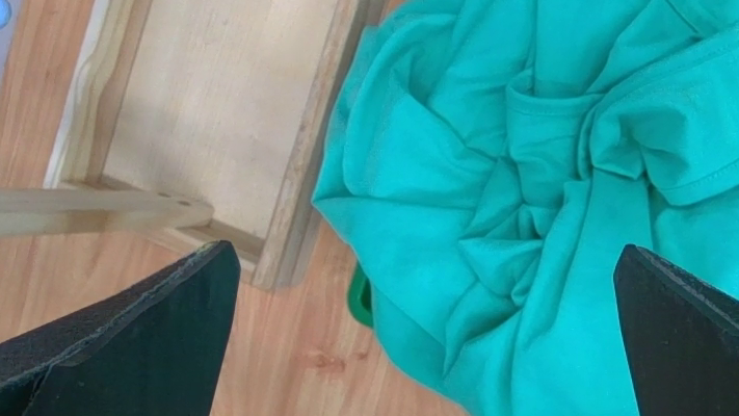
Locate the green shirt and estimate the distance from the camera (cm). x=581, y=139, 32.7 centimetres
Determine the distance from the spot at x=199, y=164 to the spot at x=78, y=302. Answer in cm. Digits only. 18.5
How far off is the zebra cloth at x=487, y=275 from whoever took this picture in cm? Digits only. No zebra cloth in this image.
